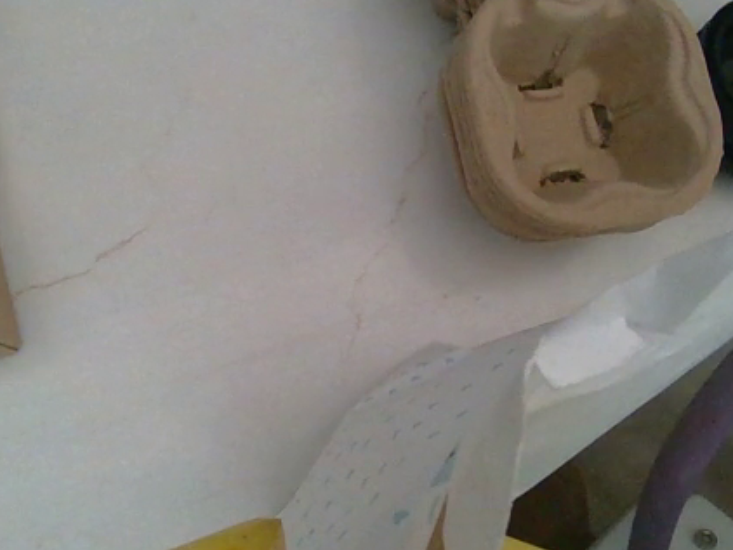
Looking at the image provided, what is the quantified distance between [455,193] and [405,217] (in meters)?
0.029

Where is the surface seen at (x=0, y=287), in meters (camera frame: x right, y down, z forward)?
(-0.156, 0.005, 0.284)

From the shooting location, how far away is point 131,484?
0.945 ft

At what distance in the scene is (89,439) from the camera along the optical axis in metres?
0.289

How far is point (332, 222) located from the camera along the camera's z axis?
328 mm

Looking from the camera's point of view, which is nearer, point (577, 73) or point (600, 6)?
point (600, 6)

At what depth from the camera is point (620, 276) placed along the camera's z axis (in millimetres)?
349

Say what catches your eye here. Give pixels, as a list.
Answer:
- printed bag paper [388, 490]

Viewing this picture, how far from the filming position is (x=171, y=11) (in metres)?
0.335

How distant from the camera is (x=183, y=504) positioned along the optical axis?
0.952 feet

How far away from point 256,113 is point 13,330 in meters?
0.149

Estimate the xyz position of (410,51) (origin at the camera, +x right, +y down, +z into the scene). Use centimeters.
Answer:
(2.2, -11.4, 35.3)

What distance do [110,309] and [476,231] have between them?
0.177 m

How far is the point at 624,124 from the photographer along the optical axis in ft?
1.034

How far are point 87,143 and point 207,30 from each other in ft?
0.266

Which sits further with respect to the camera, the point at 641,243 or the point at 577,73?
the point at 641,243

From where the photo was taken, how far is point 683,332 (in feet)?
0.325

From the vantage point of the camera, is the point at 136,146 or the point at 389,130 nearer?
the point at 136,146
